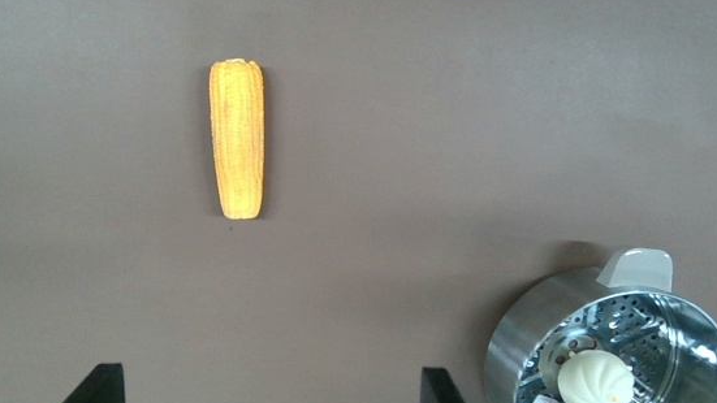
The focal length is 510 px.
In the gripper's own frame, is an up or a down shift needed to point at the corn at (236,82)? It's up in the gripper's frame.
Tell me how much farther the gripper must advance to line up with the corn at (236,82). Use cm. Still 32 centimetres.
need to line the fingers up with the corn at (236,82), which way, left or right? Hmm, left.
